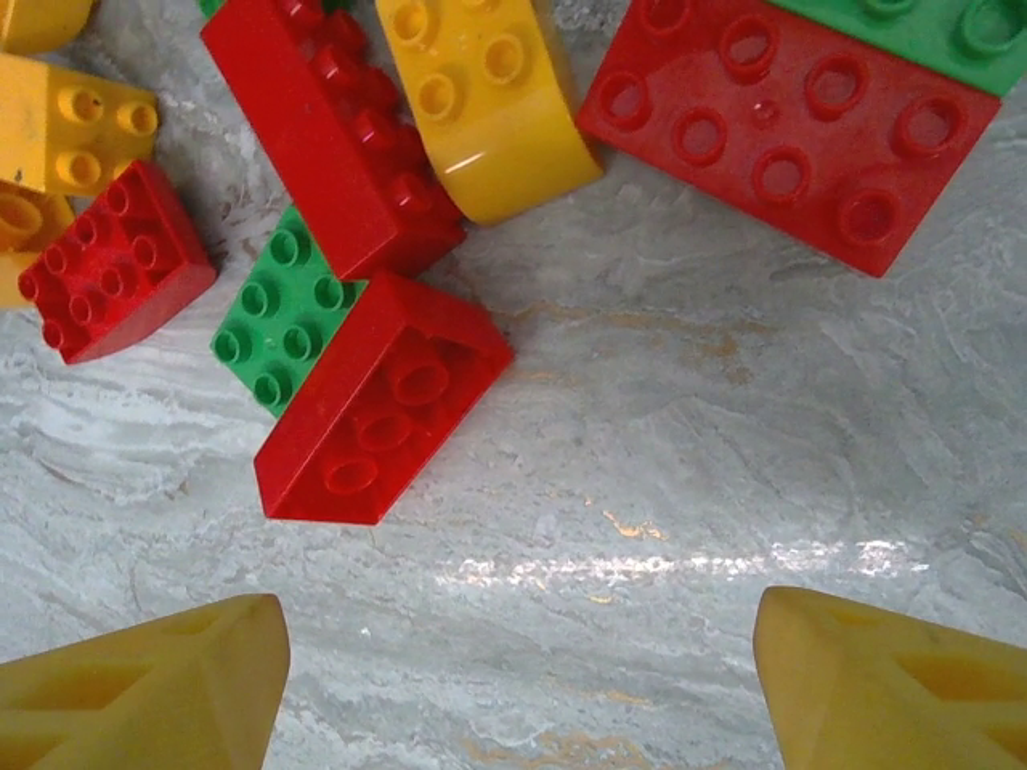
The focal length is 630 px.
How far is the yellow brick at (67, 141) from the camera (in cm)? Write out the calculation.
Actual span: about 3.2 cm
Edges: (56, 193), (82, 74)
Span in pixels = sqrt((82 - 56)^2 + (193 - 74)^2) = 122 px
Distance from the camera = focal length * actual span / span in pixels = 630 * 3.2 / 122 = 16.5 cm
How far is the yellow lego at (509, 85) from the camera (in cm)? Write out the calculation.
Actual span: about 3.3 cm
Edges: (416, 118), (566, 66)
Span in pixels = sqrt((566 - 416)^2 + (118 - 66)^2) = 159 px
Distance from the camera = focal length * actual span / span in pixels = 630 * 3.3 / 159 = 13.1 cm
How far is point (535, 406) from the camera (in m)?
0.157
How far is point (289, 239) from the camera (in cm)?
15.1
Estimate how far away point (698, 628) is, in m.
0.152
